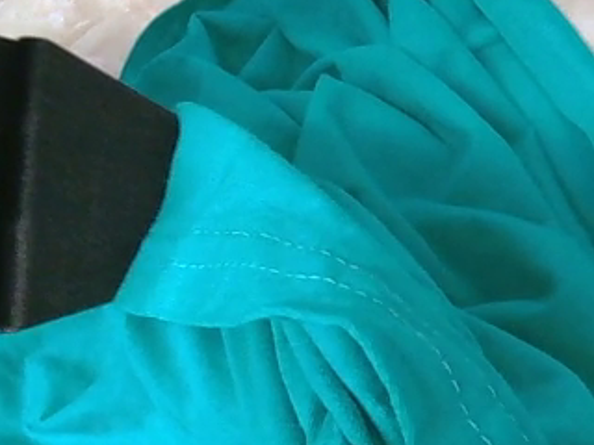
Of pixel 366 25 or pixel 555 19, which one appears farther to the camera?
pixel 366 25

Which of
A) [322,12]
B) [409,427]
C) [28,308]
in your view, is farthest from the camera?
[322,12]

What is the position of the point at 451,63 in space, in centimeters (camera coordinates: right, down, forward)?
(5.5, -5.6, 26.0)

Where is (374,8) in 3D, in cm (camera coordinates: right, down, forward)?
(3.1, -8.4, 29.6)

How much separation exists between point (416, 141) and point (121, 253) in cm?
10.6

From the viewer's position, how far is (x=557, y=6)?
275 millimetres

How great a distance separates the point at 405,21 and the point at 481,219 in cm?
10.9

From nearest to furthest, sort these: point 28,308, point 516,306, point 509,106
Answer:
point 28,308 < point 516,306 < point 509,106

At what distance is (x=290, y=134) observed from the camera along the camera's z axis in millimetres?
246

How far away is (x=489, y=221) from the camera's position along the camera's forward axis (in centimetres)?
19.4

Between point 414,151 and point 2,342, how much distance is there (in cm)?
15.5

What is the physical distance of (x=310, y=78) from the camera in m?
0.269

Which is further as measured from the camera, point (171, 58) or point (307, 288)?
point (171, 58)

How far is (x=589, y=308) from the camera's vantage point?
168mm

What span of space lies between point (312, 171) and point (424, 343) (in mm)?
122

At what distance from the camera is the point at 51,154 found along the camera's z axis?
0.150 meters

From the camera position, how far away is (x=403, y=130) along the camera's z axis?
230mm

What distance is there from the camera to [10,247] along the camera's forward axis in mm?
151

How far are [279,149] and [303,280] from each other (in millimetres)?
140

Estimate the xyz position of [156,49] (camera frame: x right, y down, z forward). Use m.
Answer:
(-0.067, -0.084, 0.376)

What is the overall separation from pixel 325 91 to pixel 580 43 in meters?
0.095

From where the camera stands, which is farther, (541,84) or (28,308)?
(541,84)

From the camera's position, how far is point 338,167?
0.696 feet
